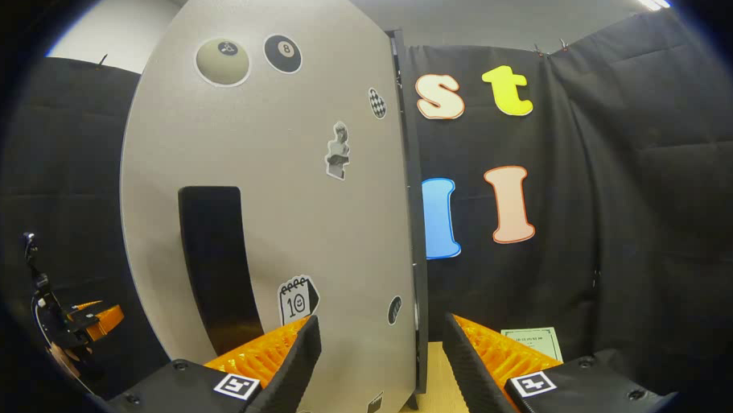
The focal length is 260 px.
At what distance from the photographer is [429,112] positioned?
0.832 meters

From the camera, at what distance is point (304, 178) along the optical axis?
0.675 feet

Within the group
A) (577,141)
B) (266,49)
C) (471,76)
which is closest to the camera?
(266,49)

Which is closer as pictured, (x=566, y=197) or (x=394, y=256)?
(x=394, y=256)

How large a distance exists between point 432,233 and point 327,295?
2.041ft

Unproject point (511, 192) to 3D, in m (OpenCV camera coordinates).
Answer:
(0.471, -0.053, 0.742)

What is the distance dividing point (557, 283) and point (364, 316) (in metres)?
0.757

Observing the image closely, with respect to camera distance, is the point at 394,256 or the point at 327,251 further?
the point at 394,256

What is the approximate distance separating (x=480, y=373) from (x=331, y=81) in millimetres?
294

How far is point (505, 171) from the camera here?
29.71 inches

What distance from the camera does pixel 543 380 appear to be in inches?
2.13

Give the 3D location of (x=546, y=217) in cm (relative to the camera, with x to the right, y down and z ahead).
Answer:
(58.8, 3.9, 69.0)

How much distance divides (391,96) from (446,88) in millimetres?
610

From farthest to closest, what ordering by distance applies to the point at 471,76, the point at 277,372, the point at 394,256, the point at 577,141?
the point at 471,76
the point at 577,141
the point at 394,256
the point at 277,372

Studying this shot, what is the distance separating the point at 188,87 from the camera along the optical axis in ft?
0.380

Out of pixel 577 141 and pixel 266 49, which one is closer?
pixel 266 49

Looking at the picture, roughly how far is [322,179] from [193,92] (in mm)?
138

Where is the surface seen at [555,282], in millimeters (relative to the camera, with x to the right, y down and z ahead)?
(624, 283, 648)

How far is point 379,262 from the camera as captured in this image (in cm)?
30.0

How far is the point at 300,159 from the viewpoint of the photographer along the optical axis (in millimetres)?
203

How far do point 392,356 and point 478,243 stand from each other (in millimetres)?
552

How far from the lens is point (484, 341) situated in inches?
3.98

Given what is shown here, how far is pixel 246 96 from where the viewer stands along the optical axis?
0.155 meters
